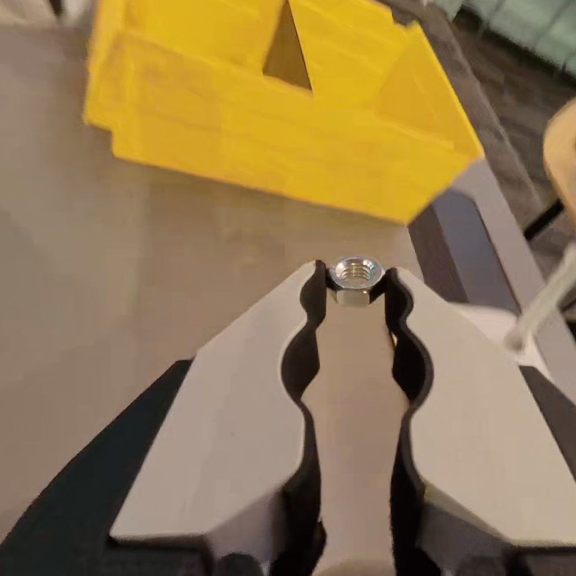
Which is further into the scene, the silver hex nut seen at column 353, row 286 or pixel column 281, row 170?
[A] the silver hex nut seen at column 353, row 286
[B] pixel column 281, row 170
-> B
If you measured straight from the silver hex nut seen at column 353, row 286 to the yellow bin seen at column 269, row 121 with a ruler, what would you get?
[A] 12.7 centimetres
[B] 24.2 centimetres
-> B
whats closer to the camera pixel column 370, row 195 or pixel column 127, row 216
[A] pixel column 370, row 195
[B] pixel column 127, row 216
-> B
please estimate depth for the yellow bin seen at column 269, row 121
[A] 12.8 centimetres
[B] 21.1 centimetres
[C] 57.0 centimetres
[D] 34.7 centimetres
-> D
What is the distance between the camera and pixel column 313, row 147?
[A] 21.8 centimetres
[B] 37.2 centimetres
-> B
